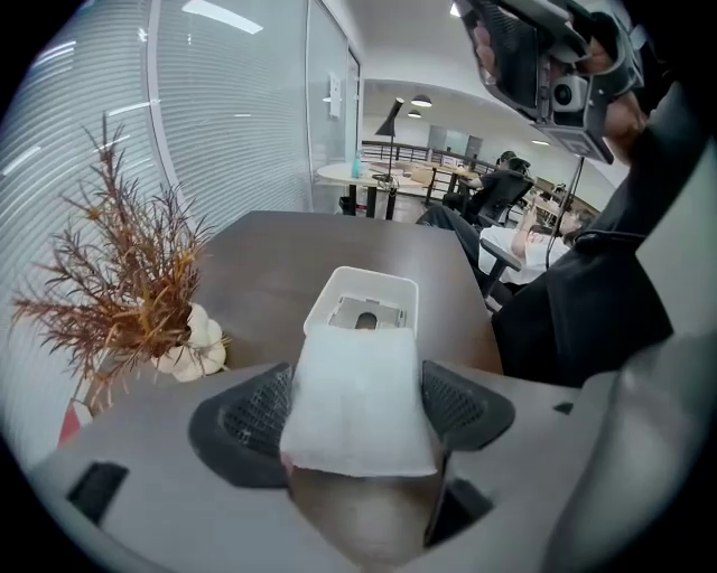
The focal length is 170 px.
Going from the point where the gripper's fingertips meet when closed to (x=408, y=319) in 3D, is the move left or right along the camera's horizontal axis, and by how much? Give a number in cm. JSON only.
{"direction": "right", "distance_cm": 6.1}

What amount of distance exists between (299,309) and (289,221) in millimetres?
371

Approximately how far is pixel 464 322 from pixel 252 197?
97.7 centimetres

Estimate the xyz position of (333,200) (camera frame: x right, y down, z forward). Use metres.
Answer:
(-0.314, -1.010, 1.922)

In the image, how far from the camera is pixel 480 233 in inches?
34.65

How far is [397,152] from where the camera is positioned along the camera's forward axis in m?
2.786

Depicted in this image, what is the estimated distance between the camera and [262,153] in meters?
0.672

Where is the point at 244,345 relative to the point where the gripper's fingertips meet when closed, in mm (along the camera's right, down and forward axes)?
(-182, 41, 111)

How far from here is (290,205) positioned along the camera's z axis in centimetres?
108.4

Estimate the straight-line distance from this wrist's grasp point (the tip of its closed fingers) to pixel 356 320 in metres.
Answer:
0.153

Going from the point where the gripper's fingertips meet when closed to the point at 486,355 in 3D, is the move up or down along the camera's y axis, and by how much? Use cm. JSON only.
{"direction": "down", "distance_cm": 6.0}

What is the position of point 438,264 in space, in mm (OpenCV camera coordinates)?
(186, -45, 374)

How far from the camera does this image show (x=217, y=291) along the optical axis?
0.958 ft

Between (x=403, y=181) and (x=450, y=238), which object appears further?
(x=403, y=181)

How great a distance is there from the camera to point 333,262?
365 mm

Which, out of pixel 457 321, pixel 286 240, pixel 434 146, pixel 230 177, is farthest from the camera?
pixel 434 146

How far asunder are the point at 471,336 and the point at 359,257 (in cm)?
27.2

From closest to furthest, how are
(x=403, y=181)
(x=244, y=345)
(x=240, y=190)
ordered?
(x=244, y=345)
(x=240, y=190)
(x=403, y=181)

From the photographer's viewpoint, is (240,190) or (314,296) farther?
(240,190)

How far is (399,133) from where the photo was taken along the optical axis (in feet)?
11.760

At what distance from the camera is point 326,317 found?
0.245 metres

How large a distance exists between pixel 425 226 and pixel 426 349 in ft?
1.365

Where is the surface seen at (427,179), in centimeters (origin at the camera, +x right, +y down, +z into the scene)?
(50.3, -77.0, 108.2)

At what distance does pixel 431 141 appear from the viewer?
3579 mm

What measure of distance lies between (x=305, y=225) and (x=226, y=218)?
1.389 ft

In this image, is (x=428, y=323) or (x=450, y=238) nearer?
(x=428, y=323)

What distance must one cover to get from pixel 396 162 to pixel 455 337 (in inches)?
58.83
